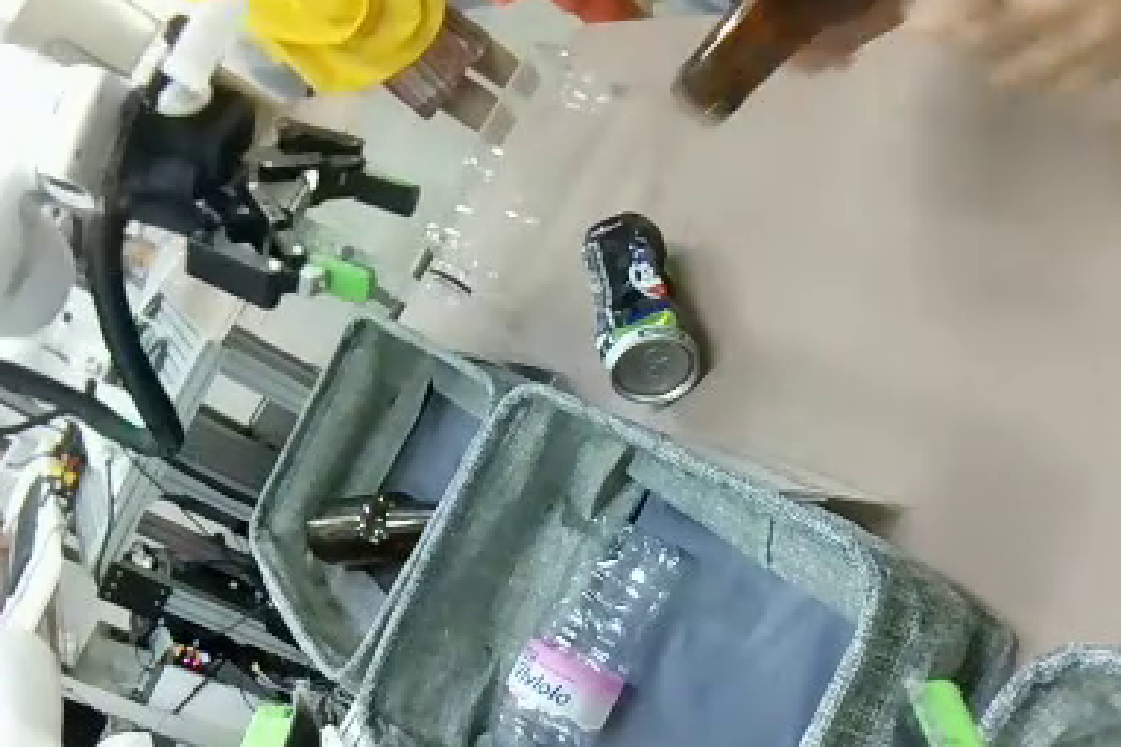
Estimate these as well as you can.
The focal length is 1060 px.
<question>Would a ruler show the black can as wider than 0.022 m? Yes or no?</question>
<answer>Yes</answer>
<question>Could you estimate how far the black can is from the camera? A rough figure will do.</question>
<answer>About 0.63 m</answer>
